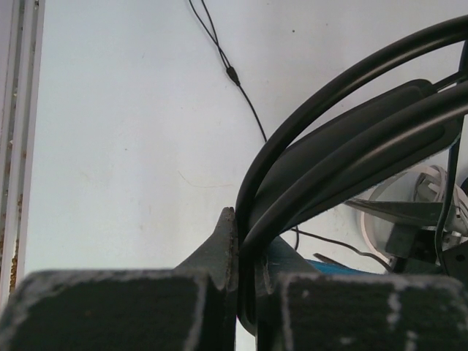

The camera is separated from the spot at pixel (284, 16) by 585 mm.
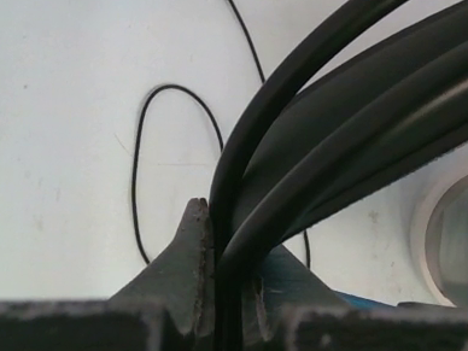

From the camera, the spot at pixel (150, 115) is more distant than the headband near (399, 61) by 416 mm.
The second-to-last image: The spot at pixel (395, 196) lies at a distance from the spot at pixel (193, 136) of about 376 mm.
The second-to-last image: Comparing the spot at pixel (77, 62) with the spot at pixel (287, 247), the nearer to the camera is the spot at pixel (287, 247).
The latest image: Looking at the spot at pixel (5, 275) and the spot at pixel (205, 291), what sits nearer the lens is the spot at pixel (205, 291).
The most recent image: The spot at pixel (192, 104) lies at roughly 515 mm from the camera.
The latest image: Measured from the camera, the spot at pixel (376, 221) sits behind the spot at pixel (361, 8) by 451 mm.
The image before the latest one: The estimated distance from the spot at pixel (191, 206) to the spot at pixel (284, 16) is 393 mm.
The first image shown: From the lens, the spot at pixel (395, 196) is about 553 mm away.
